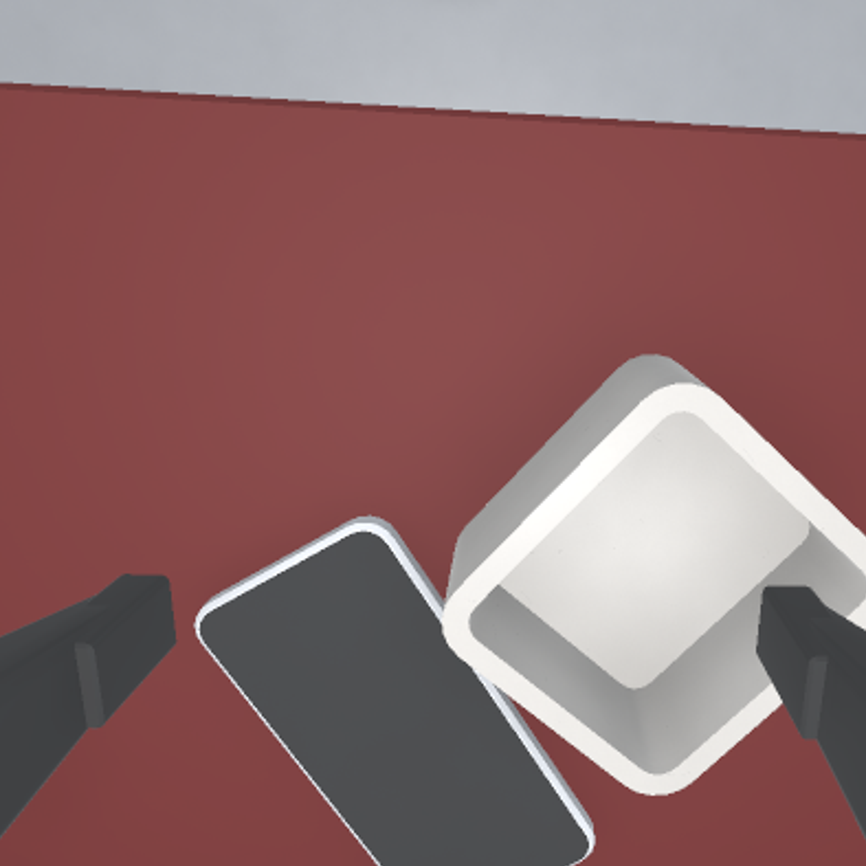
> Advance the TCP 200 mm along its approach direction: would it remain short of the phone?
no
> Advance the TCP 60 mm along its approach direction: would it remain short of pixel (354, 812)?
yes
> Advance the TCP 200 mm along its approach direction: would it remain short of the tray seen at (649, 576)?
no
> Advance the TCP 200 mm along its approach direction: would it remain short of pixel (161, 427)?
no
